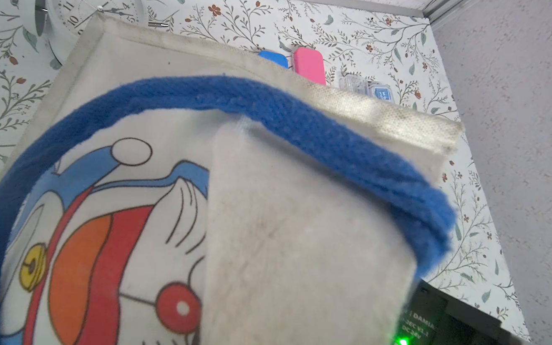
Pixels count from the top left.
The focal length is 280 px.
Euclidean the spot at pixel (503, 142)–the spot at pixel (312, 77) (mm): 449
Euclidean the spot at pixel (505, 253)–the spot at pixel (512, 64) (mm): 347
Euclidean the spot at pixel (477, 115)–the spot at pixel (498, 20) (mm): 170
